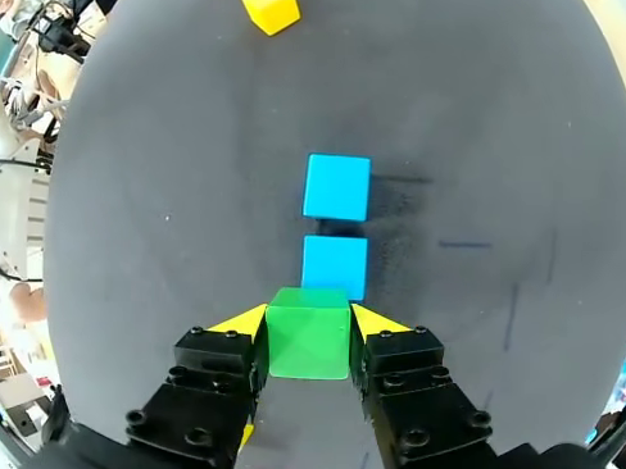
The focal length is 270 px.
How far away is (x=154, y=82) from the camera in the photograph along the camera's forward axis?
0.179m

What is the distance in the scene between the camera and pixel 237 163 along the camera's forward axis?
165mm

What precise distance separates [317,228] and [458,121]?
11.4 cm

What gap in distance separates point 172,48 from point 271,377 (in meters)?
0.280

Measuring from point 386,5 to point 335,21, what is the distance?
46 mm

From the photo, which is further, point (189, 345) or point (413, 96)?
point (413, 96)

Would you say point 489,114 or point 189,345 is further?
point 489,114

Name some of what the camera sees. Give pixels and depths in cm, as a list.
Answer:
- green cube (309,341): 9.3 cm

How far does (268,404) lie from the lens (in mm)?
162

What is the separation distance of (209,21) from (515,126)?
0.263m

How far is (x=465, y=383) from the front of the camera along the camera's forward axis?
5.62 inches

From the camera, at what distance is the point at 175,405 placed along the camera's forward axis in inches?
2.10

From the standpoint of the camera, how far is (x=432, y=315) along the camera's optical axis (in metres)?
0.147

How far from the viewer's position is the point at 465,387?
14.3 cm

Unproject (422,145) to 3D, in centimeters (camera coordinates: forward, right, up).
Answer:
(14.8, 6.6, 5.3)

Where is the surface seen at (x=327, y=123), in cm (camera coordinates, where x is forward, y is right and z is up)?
(15.7, 0.9, 6.8)

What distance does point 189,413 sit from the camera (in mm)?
52

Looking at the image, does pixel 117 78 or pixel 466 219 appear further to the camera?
pixel 117 78
